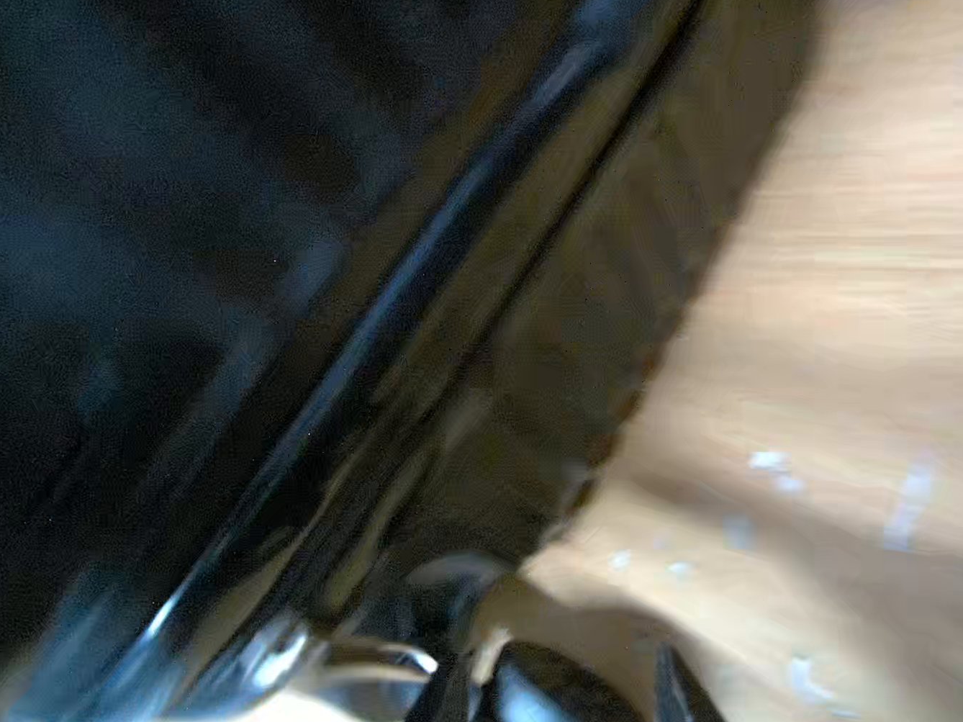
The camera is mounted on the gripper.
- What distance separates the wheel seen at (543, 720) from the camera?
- 12.7 cm
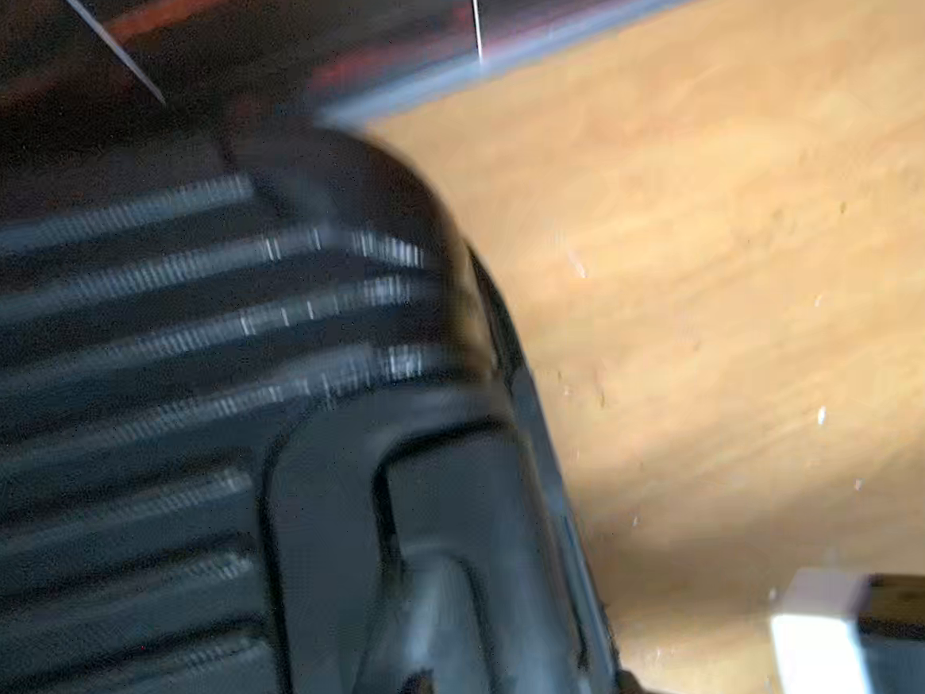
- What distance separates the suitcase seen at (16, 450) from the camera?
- 13.8 cm
